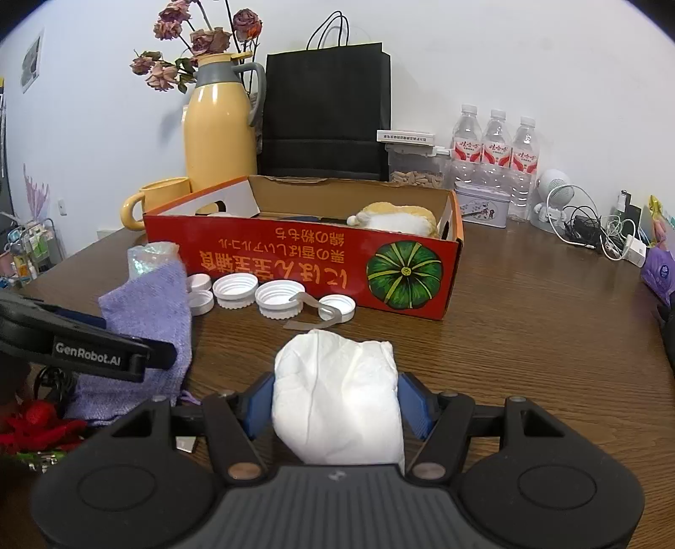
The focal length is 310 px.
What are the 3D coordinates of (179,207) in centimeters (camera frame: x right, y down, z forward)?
(-19.9, -12.2, 34.5)

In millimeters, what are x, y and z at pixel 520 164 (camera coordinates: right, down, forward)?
(363, -278, 501)

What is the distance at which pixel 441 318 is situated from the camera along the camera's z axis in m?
0.248

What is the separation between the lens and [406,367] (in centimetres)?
20.6

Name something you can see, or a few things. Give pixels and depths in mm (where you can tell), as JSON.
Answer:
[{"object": "plush toy", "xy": [397, 220], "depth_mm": 300}, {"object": "white crumpled wad", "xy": [338, 393], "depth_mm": 118}, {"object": "red flower", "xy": [34, 422]}, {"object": "black paper bag", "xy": [325, 114], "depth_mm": 524}]

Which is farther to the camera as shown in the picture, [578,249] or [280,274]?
[578,249]

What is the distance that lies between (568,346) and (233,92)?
609mm

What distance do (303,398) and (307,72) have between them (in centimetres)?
62.0

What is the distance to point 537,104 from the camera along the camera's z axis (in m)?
0.460

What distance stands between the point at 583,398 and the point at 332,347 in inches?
7.49

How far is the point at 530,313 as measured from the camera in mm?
264

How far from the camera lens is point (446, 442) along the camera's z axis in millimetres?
67

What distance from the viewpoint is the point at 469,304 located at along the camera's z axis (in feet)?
0.907

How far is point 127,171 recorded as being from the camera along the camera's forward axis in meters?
0.861

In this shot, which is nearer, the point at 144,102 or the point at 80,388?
the point at 80,388

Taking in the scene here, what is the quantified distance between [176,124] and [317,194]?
2.091 feet

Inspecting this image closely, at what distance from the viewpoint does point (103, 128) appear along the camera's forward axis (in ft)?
2.617

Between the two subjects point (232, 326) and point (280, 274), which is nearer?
point (232, 326)
